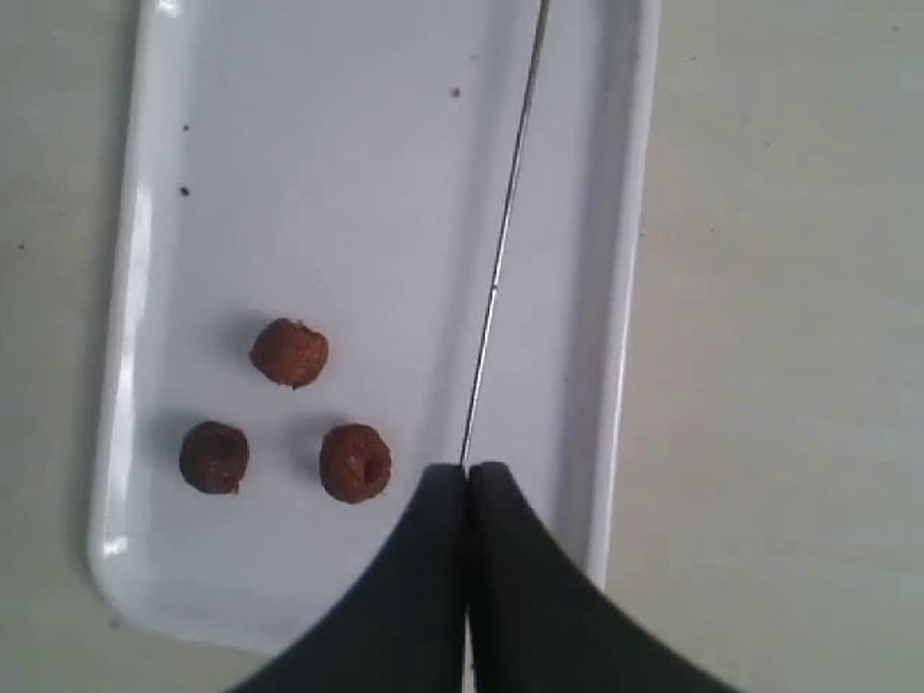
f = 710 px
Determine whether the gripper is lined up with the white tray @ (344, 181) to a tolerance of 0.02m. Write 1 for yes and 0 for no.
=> 0
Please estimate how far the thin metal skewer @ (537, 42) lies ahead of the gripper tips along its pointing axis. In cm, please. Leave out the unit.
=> 16.2
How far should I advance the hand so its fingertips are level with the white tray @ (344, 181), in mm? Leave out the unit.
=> 163
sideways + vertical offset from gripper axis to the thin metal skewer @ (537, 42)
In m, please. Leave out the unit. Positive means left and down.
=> [-0.027, -0.076]
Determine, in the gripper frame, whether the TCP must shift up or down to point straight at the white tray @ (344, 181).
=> up
